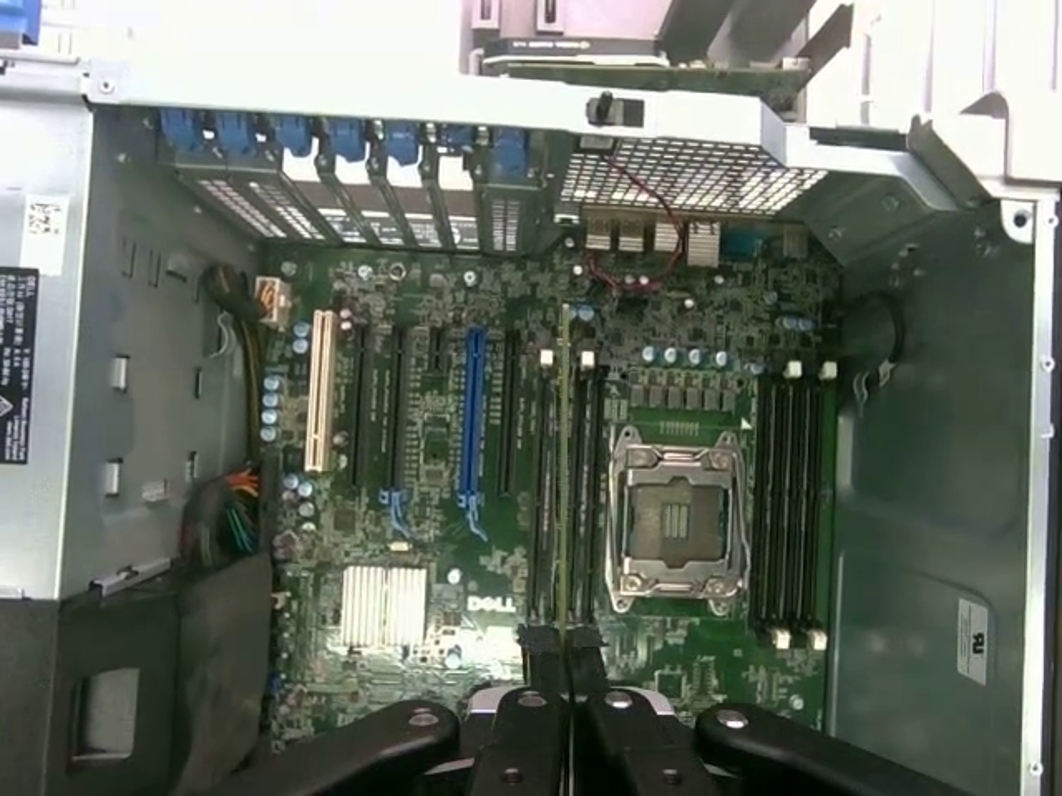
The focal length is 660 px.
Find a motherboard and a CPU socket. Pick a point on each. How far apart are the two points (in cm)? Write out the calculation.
Motherboard: at (521, 440), depth ≈ 36.4 cm
CPU socket: at (676, 504), depth ≈ 36.4 cm
Difference in the image plane ≈ 9.3 cm
Depth difference = 36.4 - 36.4 = 0.0 cm
Straight-line distance = √(difference in the image plane² + depth difference²) = √(9.3² + 0.0²) = 9.3 cm
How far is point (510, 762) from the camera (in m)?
0.08
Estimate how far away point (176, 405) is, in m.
0.28
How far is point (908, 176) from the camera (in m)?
0.24
